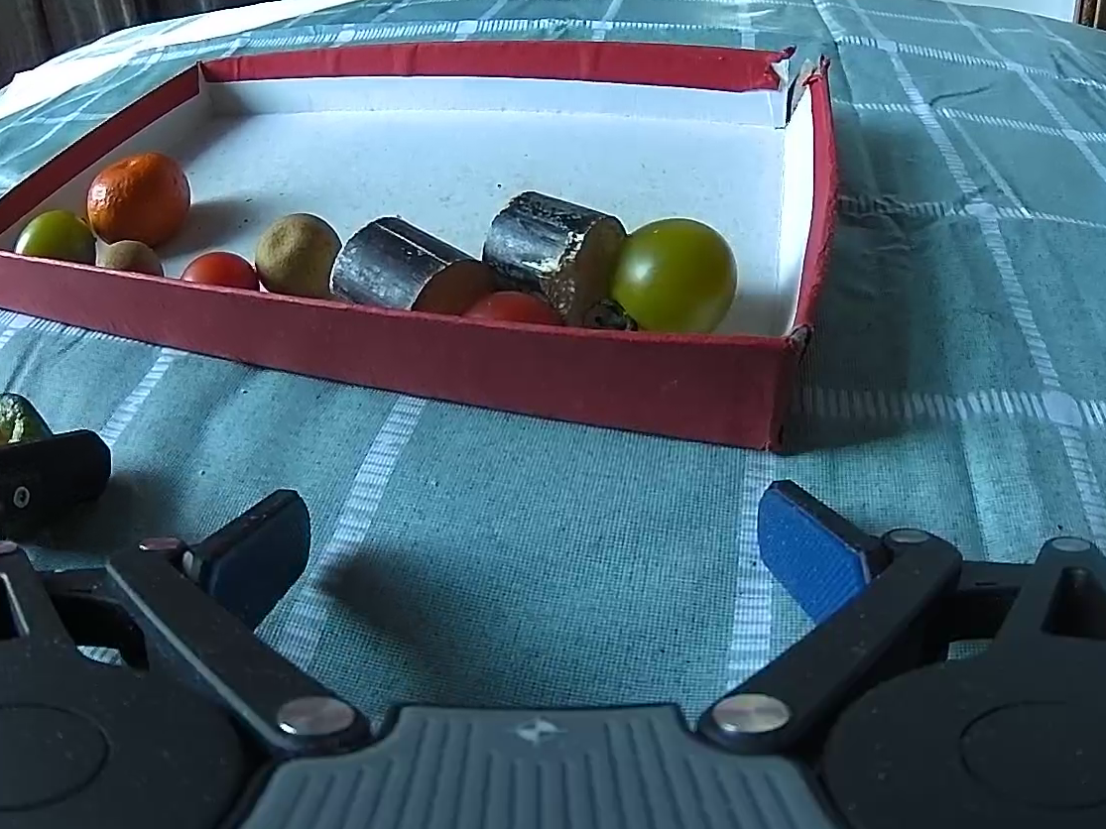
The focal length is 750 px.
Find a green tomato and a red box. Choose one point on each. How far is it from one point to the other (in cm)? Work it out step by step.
Green tomato: at (677, 266), depth ≈ 18.5 cm
Red box: at (352, 136), depth ≈ 33.3 cm
Offset across the image ≈ 14.1 cm
Depth offset = 33.3 - 18.5 = 14.8 cm
Total distance = sqrt(offset across the image^2 + depth offset^2) = sqrt(14.1^2 + 14.8^2) = 20.4 cm
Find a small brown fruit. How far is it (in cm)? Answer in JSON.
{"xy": [297, 253], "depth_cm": 21.8}
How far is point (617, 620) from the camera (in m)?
0.140
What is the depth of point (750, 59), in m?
0.295
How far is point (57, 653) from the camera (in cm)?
5.7
